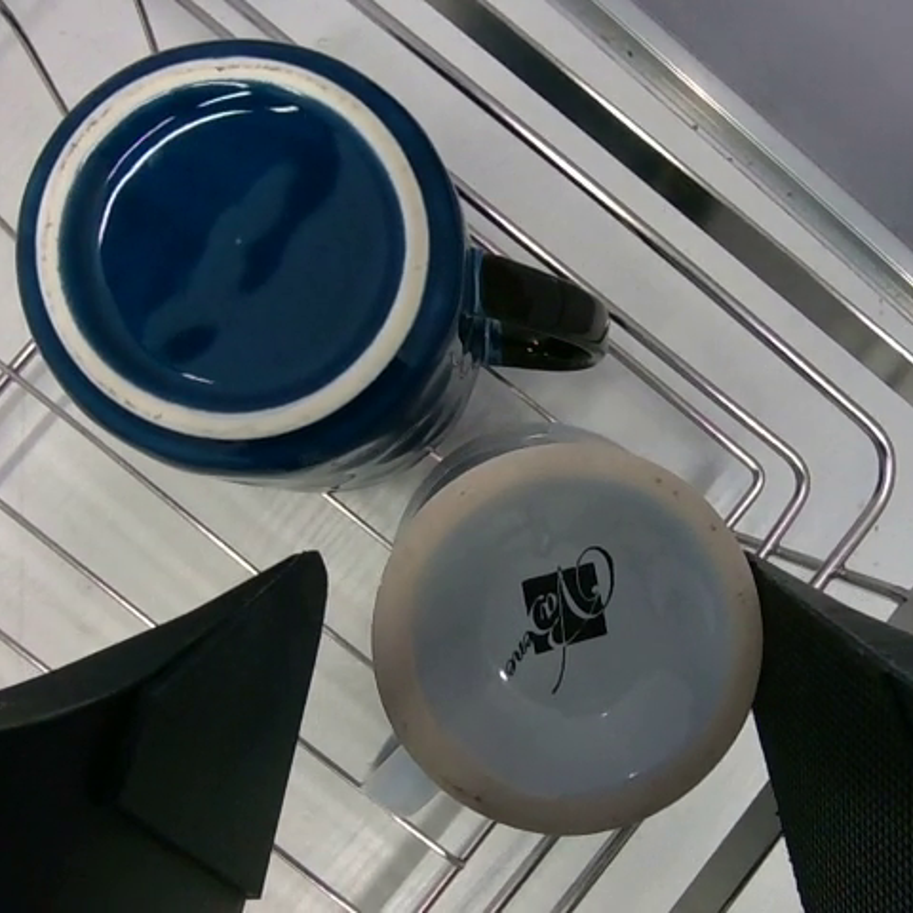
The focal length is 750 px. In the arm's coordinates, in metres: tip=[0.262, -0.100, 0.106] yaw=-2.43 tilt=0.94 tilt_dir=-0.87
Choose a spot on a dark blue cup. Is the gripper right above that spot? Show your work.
Dark blue cup: at (257, 293)
Where the gripper would land: (521, 558)
Gap right in the picture ≈ -0.049 m
Gap up in the picture ≈ 0.049 m
Picture right, in the arm's axes = (cos(yaw), sin(yaw)) = (cos(-2.43), sin(-2.43)) = (-0.757, -0.653)
Picture up, in the arm's axes = (-sin(yaw), cos(yaw)) = (0.653, -0.757)
Move = gap right · picture right + gap up · picture up = -0.049 · (-0.757, -0.653) + 0.049 · (0.653, -0.757) = (0.069, -0.005) m
New position = tip + move = (0.262, -0.100) + (0.069, -0.005) = (0.331, -0.105) m
Length of the move = √(0.069² + (-0.005)²) = 0.069 m
Lined up (within 0.02 m)? 0.069 ≥ 0.02, so no
